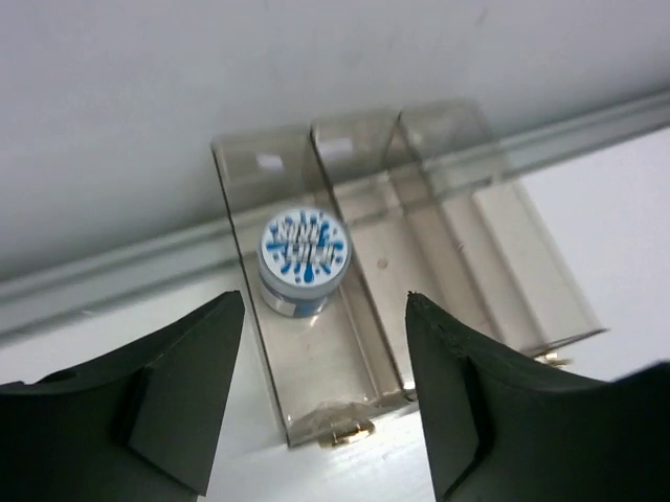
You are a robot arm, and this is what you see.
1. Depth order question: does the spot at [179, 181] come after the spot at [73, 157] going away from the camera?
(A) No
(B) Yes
B
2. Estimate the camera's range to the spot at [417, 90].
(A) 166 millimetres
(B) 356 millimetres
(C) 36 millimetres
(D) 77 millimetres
B
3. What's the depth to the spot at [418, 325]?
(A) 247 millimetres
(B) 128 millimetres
B
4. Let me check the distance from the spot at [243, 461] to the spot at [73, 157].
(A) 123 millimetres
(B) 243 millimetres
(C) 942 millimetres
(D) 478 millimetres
B
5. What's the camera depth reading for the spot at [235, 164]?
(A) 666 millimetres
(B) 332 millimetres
B
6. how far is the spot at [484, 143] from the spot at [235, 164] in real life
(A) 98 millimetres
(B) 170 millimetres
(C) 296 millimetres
C
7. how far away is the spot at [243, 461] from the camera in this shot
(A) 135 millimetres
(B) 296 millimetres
B
